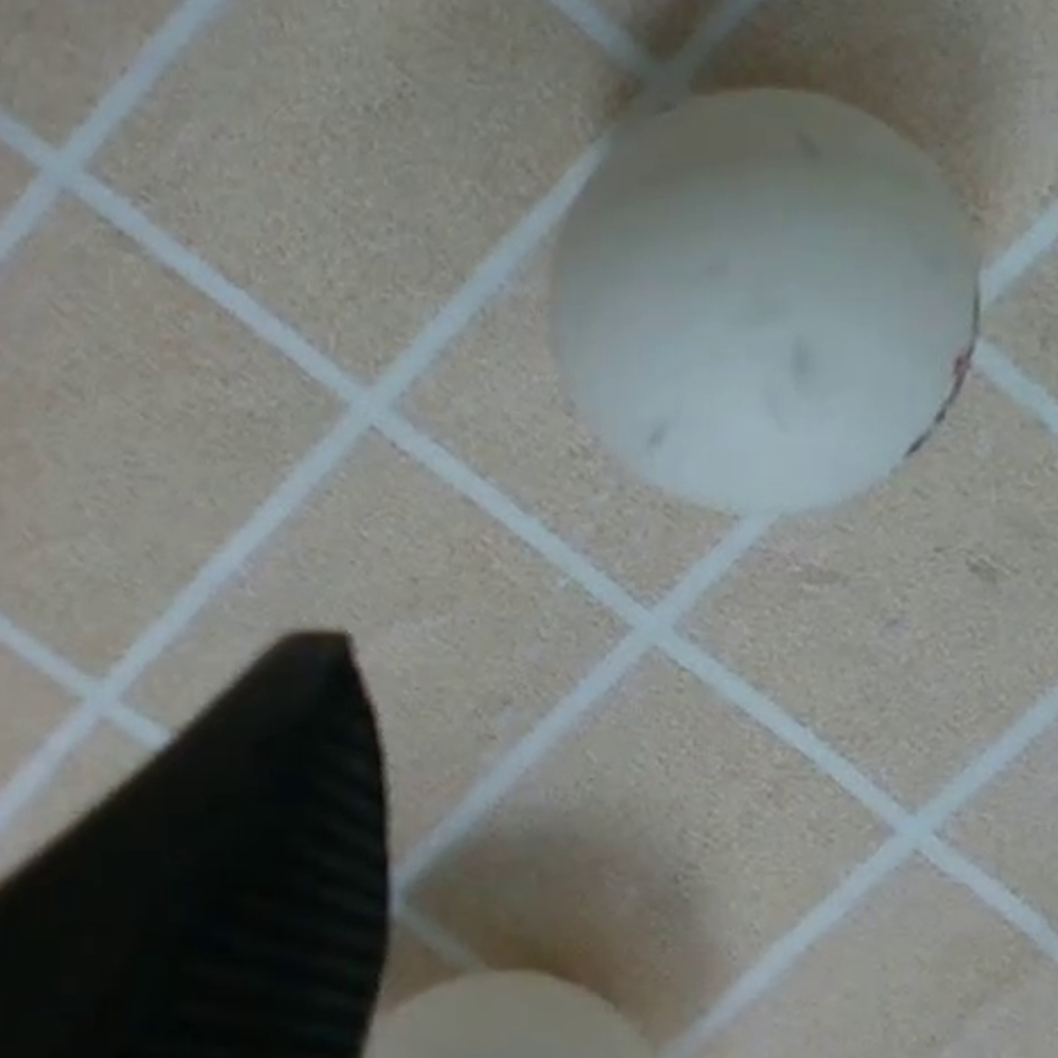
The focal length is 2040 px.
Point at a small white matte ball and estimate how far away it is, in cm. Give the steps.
Position in the image: (767, 272)
Endpoints: (552, 300), (977, 300)
Size in pixels = 977 − 552 = 425 px
Real size ≈ 3.7 cm
Depth = focal length × real size ÷ size in pixels = 2040 × 3.7 ÷ 425 = 17.8 cm
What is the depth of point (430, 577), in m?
0.22
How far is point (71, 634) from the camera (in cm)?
22.3
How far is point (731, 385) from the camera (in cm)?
17.1
